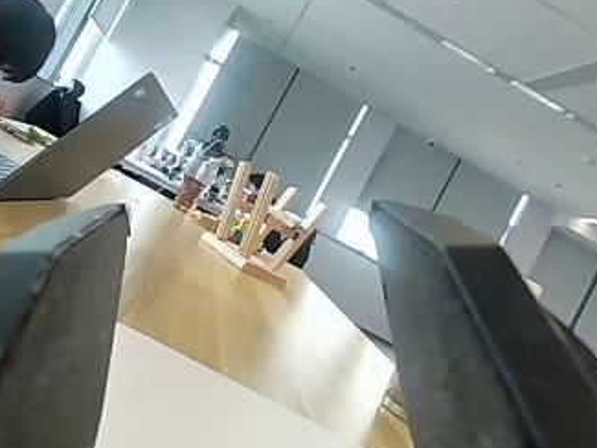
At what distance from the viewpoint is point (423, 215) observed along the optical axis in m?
0.090

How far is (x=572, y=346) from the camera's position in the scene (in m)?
0.068

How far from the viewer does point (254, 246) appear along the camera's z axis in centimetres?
118.8

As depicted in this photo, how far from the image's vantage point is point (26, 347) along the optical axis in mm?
62

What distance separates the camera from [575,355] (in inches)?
2.65

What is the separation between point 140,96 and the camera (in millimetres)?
697

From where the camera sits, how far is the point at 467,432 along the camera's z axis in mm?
70

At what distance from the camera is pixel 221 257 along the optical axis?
1.137 metres
